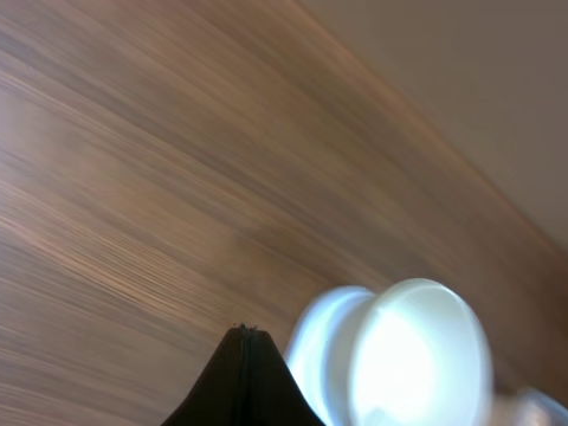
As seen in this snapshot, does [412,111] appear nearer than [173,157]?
No

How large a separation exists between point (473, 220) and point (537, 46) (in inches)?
9.83

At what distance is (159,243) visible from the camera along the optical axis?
0.332 m

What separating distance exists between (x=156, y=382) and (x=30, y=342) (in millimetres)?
104

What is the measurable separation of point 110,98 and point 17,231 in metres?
0.136

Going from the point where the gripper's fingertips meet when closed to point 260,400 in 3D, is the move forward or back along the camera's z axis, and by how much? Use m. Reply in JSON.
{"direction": "back", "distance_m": 0.033}

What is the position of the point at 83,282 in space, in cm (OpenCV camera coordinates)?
(-16.2, 5.6, 29.6)

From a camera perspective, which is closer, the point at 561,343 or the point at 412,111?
the point at 412,111

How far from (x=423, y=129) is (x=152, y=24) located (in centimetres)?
37.4

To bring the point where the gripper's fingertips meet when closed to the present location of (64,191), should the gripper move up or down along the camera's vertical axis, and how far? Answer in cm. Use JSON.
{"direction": "up", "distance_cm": 5.2}

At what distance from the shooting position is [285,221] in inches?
15.97

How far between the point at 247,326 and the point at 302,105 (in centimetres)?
24.7

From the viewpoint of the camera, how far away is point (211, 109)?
0.378 meters

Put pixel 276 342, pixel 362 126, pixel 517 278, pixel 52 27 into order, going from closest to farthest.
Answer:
1. pixel 52 27
2. pixel 276 342
3. pixel 362 126
4. pixel 517 278

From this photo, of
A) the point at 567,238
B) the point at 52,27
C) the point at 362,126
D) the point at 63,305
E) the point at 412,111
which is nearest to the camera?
the point at 63,305

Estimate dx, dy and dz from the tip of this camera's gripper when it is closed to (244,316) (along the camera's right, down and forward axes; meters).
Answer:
(-0.030, 0.065, 0.271)

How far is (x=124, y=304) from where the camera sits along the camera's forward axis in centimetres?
31.0

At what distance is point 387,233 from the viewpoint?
18.98 inches

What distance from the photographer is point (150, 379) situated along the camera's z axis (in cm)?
31.3

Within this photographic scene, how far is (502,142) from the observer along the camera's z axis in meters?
0.536

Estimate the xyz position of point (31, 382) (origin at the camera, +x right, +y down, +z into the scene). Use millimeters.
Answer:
(-187, 126, 267)

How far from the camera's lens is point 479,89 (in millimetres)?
474

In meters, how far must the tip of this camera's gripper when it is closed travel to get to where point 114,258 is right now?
0.254

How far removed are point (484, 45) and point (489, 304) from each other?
1.150ft

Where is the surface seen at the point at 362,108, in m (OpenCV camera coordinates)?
(0.097, -0.131, 0.490)

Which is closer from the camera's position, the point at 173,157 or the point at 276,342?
the point at 173,157

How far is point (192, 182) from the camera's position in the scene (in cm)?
35.7
